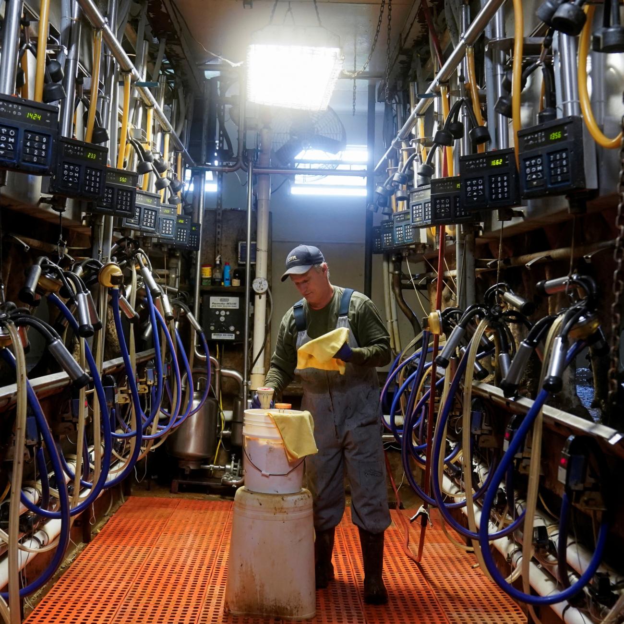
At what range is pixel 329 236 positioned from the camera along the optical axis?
21.3ft

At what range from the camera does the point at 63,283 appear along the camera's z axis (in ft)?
8.46

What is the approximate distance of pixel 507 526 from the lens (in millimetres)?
2541

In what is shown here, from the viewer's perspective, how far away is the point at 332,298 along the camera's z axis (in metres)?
3.07

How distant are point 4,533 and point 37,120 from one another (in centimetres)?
146

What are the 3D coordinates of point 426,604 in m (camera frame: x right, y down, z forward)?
(0.53, 1.36, 2.81)

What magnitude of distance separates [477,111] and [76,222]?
86.5 inches

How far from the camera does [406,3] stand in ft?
15.6

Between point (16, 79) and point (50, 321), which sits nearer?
point (16, 79)

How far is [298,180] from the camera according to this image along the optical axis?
6637mm

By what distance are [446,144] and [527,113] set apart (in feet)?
1.40

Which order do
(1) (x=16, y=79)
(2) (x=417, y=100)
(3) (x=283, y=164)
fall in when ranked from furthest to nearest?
(3) (x=283, y=164) > (2) (x=417, y=100) > (1) (x=16, y=79)

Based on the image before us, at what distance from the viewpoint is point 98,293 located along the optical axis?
3252 millimetres

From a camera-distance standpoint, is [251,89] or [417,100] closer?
[251,89]

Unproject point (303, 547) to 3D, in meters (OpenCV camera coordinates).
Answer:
(-0.04, 1.00, 2.56)

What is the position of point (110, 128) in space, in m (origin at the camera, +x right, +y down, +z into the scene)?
(-1.18, -1.07, 3.52)

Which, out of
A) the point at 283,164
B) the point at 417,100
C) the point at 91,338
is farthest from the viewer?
the point at 283,164

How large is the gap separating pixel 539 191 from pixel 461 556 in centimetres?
221

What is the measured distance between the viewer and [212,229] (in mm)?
6285

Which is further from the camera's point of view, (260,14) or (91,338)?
(260,14)

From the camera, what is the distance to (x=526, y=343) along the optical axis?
2.02 meters

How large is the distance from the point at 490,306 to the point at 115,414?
7.53ft

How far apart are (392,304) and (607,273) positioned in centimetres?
329
